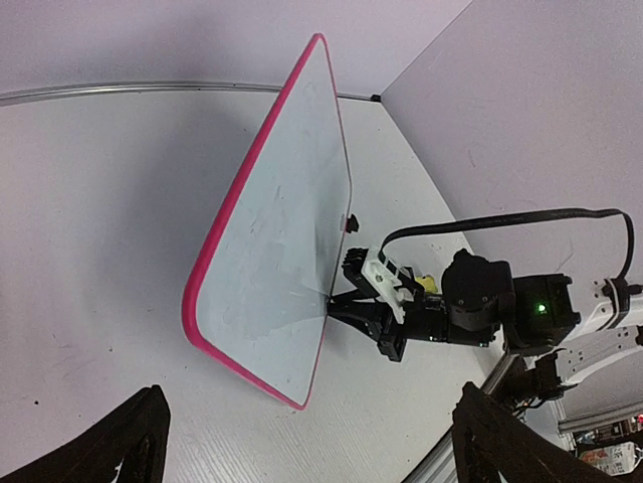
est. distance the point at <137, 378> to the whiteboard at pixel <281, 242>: 21.6 cm.
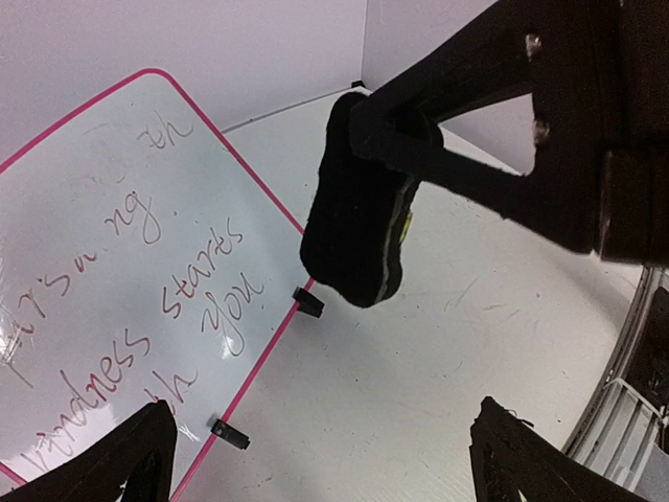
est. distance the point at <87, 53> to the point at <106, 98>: 28.8 cm.
